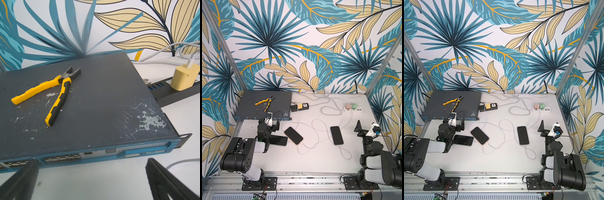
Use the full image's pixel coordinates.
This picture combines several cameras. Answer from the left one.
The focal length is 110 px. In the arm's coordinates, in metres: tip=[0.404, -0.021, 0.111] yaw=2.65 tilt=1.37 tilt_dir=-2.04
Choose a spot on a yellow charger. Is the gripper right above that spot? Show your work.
Yellow charger: pixel (184, 77)
Where the gripper would land: (99, 197)
Gap right in the picture ≈ 0.186 m
Gap up in the picture ≈ 0.159 m
Picture right, in the arm's axes = (cos(yaw), sin(yaw)) = (cos(2.65), sin(2.65)) = (-0.882, 0.472)
Picture up, in the arm's axes = (-sin(yaw), cos(yaw)) = (-0.472, -0.882)
Move = gap right * picture right + gap up * picture up = 0.186 * (-0.882, 0.472) + 0.159 * (-0.472, -0.882) = (-0.239, -0.052) m
Goal = tip + move = (0.404, -0.021) + (-0.239, -0.052) = (0.165, -0.073) m
Length of the move = sqrt((-0.239)^2 + (-0.052)^2) = 0.245 m
Lined up (within 0.02 m)? 0.245 >= 0.02, so no
